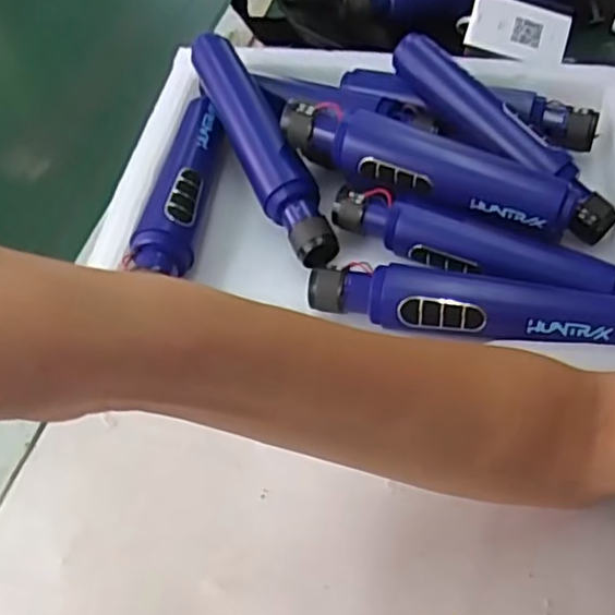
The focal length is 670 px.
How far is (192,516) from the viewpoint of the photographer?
0.36m

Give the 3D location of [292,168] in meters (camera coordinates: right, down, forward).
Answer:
(-0.007, -0.087, 0.461)

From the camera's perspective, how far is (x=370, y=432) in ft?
0.83

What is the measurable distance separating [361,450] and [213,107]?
327mm

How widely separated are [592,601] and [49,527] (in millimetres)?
295

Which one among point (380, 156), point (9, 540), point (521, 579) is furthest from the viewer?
point (380, 156)

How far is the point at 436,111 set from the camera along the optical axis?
0.49m

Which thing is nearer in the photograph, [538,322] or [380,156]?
[538,322]

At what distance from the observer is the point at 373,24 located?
0.61m

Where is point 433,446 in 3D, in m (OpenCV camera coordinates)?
(0.053, 0.058, 0.270)

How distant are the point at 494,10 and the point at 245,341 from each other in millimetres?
460

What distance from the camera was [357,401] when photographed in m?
0.24

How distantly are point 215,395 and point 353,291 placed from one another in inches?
7.96

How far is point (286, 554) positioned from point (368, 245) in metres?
0.21

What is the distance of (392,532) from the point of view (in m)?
0.35

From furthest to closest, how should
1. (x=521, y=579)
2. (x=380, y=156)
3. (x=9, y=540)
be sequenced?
(x=380, y=156) → (x=9, y=540) → (x=521, y=579)

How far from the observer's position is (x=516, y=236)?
1.347 ft

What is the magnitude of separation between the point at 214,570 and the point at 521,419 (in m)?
0.18

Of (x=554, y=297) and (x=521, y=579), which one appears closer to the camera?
(x=521, y=579)

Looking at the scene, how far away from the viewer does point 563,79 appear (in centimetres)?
53.3

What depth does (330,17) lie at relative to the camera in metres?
0.62

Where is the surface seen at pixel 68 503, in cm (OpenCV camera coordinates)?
(-13.1, 11.0, 37.4)

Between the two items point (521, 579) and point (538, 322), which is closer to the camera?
point (521, 579)
